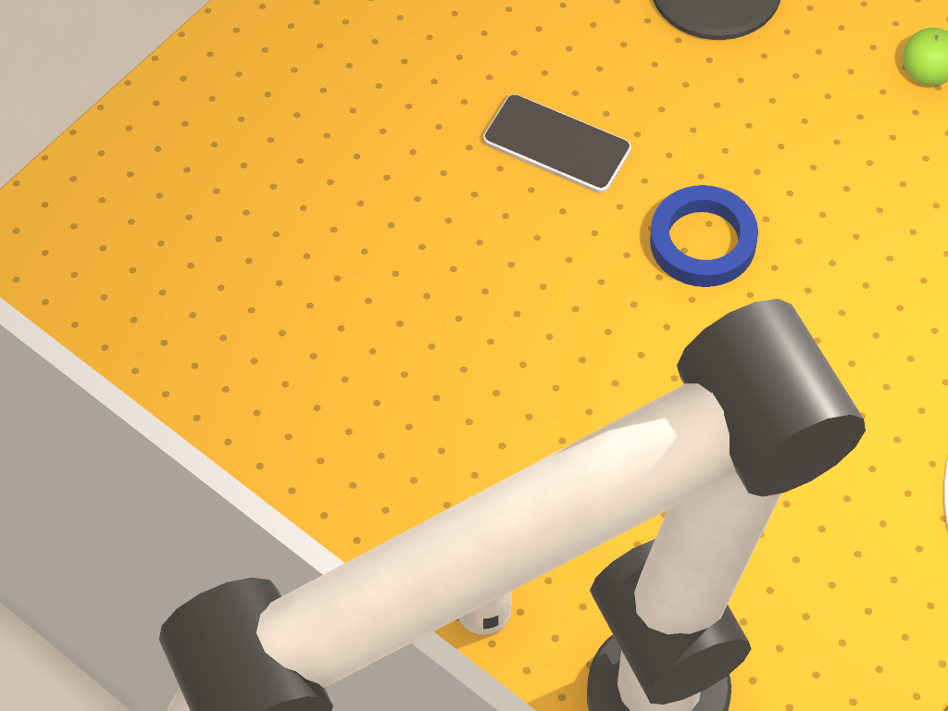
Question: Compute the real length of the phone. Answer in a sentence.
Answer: I make the phone about 15cm.

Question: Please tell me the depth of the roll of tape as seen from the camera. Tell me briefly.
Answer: 256cm from the camera.

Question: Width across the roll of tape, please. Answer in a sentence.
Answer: It measures about 11cm.

